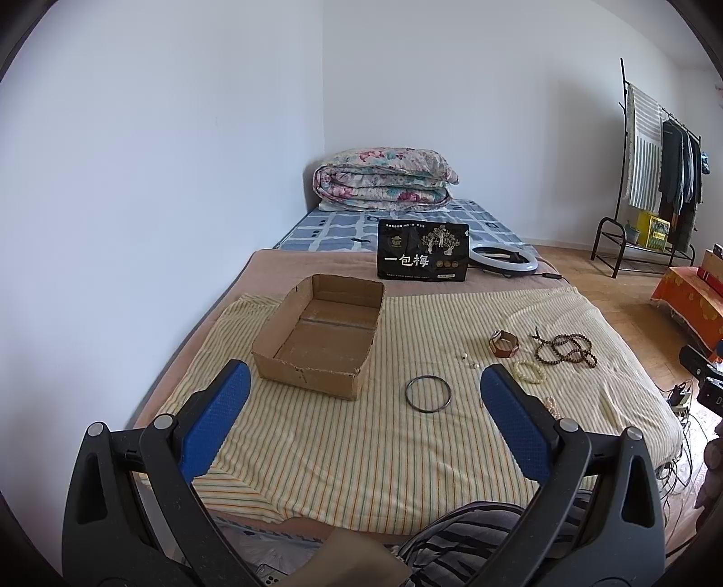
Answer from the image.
How long is the black printed packet at its longest point? I need it in centimeters.
Answer:
23.5 cm
What's the z-distance of the striped cloth at (373, 463) from the camera? I need it in centimeters.
Answer:
29.1 cm
Confirm or deny: the black printed packet is wider than 12 cm. Yes or no?
Answer:
yes
So how far away from us is the cardboard box at (315, 343) in this picture? I need it in centimeters.
Answer:
48.6 cm
